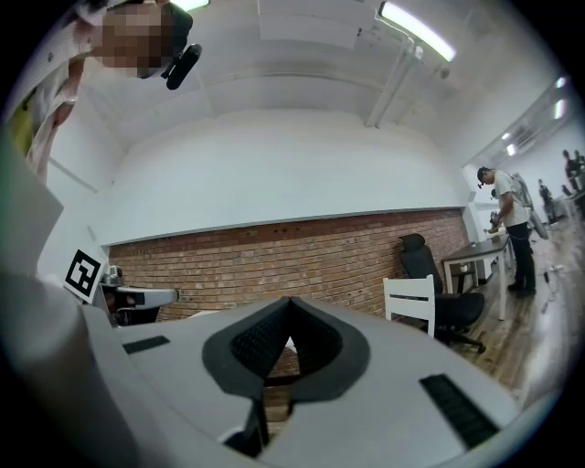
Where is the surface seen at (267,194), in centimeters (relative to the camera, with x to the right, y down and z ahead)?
(-22.3, -31.0, 112.7)

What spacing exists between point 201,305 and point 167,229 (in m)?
0.731

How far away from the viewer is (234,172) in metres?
1.169

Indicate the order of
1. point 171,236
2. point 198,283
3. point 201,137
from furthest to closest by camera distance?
point 201,137 > point 171,236 > point 198,283

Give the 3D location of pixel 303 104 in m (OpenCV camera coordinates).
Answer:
(0.127, -1.759, 1.518)

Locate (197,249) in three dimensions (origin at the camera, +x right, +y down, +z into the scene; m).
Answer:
(-0.856, 0.170, 1.081)

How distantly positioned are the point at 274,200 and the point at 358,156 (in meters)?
1.079

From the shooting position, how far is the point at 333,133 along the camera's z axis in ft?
4.681

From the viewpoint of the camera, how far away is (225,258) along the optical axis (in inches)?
42.64

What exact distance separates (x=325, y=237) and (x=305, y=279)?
0.403 meters

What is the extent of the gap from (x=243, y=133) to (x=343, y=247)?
63.48 inches

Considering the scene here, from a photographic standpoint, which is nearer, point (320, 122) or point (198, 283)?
point (198, 283)

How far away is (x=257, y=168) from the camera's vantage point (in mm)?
1196

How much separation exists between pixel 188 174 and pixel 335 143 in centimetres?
160.1

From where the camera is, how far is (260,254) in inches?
43.94

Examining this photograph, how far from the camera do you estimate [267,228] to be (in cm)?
118.4

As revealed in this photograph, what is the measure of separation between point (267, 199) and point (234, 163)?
544mm

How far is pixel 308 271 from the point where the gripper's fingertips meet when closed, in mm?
1045

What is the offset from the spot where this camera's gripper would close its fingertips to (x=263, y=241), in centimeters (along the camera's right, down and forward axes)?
(-24.9, 3.8, 104.3)

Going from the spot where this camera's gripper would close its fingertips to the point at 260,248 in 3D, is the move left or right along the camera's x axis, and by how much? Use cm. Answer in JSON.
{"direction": "left", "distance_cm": 26.9}

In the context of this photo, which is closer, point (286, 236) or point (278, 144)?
point (286, 236)

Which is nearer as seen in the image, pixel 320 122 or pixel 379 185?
pixel 379 185

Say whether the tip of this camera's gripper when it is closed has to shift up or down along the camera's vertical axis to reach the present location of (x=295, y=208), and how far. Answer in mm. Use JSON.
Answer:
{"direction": "up", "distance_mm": 233}

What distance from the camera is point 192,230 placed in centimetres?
101.1

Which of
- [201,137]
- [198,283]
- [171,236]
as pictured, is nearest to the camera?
[198,283]

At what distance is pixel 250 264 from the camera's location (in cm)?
108.6

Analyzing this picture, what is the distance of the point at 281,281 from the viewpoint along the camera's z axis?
106.7 centimetres
